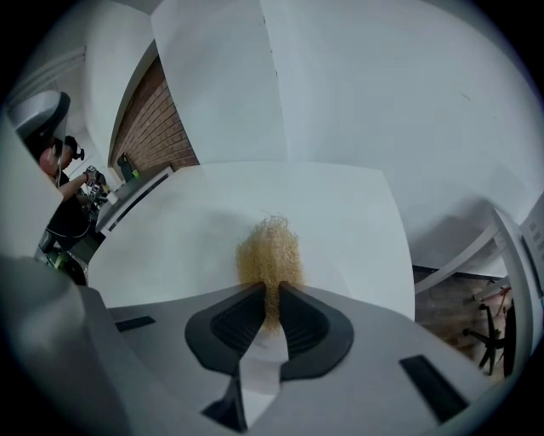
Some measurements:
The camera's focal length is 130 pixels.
1. Check if the point at (248, 290) is closer to camera than the point at (328, 153). (yes/no)
Yes.
2. The point at (184, 260): less than 9.2 centimeters from camera? (yes/no)
No.
3. How far off is the point at (231, 106) from whoever took this picture in centimetres?
26.2
